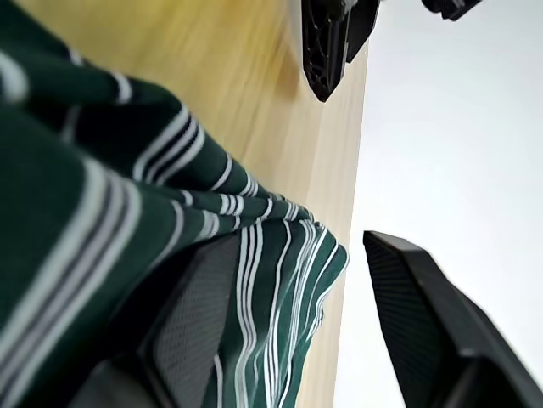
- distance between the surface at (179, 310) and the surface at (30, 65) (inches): 3
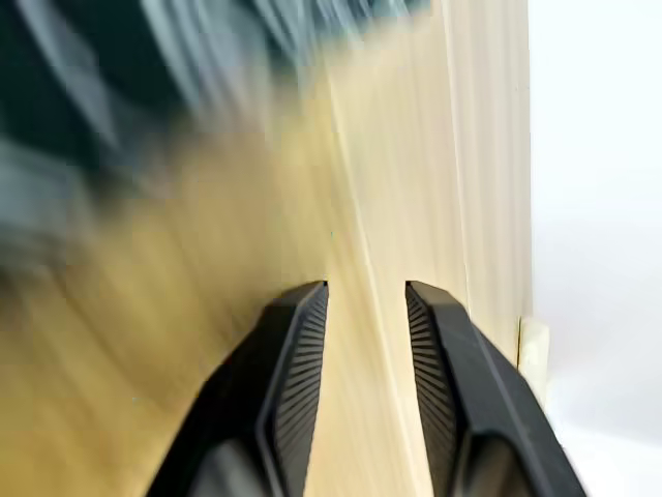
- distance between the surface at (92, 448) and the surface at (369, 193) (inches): 5
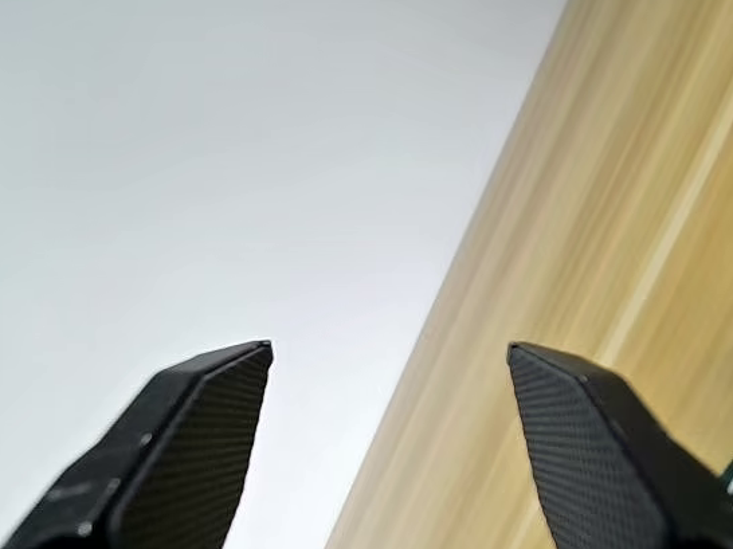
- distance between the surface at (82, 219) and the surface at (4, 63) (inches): 8
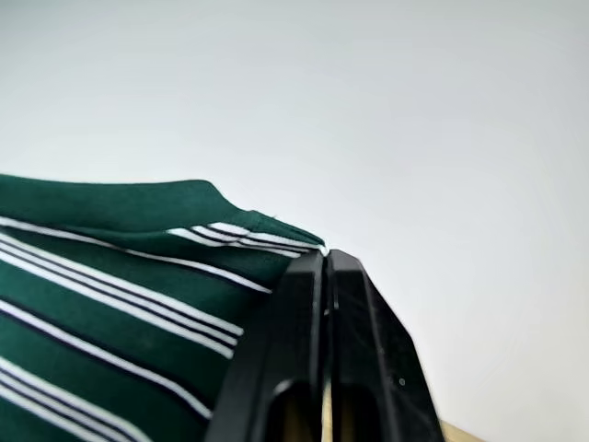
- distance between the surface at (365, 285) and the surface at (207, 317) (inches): 2
